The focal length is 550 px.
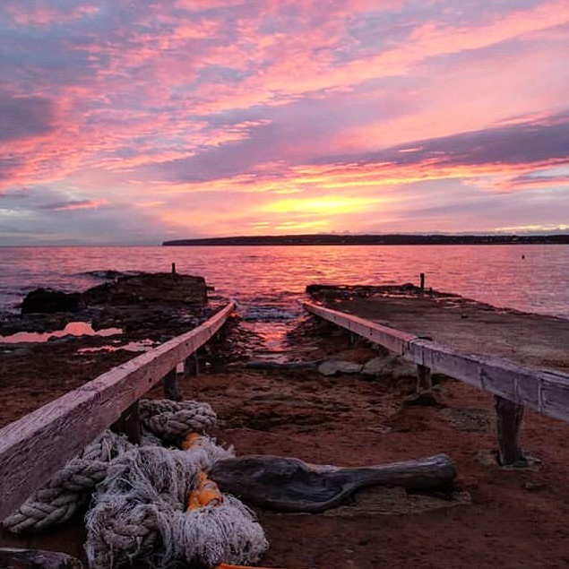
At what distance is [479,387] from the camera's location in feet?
16.0

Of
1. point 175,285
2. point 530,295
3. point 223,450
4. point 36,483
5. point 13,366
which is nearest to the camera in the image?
point 36,483

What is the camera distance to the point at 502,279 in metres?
47.2

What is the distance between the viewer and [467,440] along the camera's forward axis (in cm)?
554

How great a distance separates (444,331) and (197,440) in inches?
398

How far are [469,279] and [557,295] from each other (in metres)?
15.2

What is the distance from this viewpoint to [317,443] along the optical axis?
561cm

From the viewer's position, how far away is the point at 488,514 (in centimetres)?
385

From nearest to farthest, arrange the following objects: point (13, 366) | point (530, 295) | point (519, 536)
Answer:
point (519, 536) < point (13, 366) < point (530, 295)

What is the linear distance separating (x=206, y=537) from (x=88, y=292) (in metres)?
26.7

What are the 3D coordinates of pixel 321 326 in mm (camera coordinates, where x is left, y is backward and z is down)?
(-1107, -16531, 1269)

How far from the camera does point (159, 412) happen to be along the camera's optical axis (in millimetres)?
5230

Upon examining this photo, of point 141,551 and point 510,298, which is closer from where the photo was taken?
point 141,551

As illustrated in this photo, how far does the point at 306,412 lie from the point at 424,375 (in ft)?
5.67

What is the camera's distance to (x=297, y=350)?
13.2 meters

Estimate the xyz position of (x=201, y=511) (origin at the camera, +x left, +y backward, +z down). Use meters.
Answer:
(0.51, -3.33, 1.38)

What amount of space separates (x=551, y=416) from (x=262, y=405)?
13.6ft

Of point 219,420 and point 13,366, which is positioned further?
point 13,366

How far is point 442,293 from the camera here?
2884cm

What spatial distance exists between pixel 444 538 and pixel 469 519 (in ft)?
1.25

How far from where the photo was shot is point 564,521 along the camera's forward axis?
372cm

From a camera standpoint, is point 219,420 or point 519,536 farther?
point 219,420

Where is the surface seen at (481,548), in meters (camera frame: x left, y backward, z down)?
(-1.21, -3.38, 1.63)
